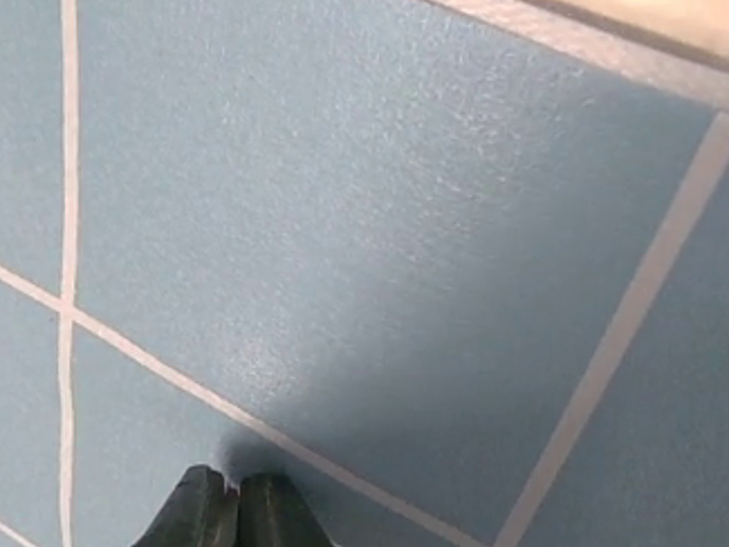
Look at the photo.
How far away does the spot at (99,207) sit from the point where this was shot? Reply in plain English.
About 13.7 centimetres.
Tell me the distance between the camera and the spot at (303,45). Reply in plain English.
Somewhere near 11.0 centimetres.
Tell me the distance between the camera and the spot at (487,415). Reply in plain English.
Roughly 12.2 centimetres from the viewpoint.
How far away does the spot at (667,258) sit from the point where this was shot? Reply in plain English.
Depth: 10.2 centimetres.
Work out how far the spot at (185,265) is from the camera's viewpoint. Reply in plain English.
Depth: 13.4 centimetres.
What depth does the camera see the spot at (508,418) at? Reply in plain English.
12.0 centimetres or so.
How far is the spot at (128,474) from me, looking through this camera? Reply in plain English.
I'd estimate 16.6 centimetres.
